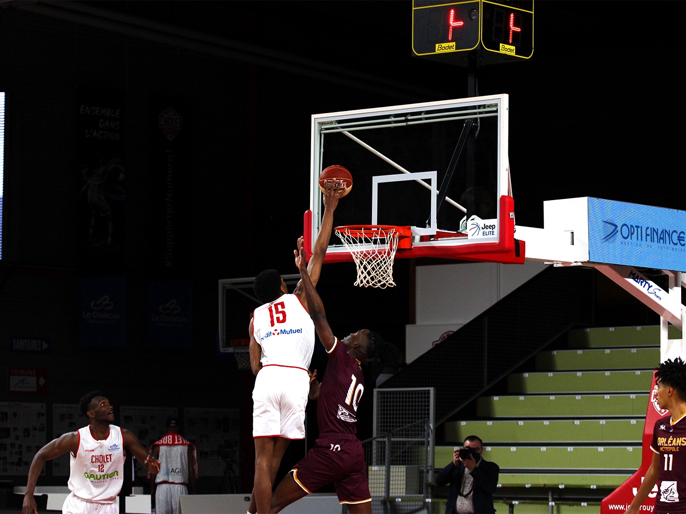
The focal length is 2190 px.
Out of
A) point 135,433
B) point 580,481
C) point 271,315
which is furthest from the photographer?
point 135,433

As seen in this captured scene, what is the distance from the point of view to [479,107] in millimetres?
17338

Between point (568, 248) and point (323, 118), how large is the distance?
234cm

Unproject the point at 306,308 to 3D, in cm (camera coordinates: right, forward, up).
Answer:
(-25, 1493, -35)

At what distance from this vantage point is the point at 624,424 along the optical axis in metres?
29.0

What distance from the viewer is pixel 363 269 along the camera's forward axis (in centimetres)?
1723

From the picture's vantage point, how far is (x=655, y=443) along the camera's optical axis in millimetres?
14449

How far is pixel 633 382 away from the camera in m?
31.1

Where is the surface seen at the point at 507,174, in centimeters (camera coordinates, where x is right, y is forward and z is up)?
(129, 1716, 65)

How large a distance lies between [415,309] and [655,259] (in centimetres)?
1786

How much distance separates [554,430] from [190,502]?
6144 millimetres

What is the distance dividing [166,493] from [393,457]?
4.02 m

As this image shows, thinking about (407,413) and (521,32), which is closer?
(521,32)

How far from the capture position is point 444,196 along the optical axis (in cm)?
1770

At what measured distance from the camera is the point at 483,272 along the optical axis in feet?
116

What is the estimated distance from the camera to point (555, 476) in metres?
28.0

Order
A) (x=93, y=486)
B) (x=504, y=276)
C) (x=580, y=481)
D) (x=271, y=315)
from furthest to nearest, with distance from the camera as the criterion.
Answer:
(x=504, y=276)
(x=580, y=481)
(x=93, y=486)
(x=271, y=315)

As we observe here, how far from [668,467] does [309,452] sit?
102 inches

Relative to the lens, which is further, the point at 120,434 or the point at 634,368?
the point at 634,368

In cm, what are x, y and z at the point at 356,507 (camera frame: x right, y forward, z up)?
(10, 1518, -174)

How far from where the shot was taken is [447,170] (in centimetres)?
1773

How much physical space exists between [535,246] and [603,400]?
12.7m
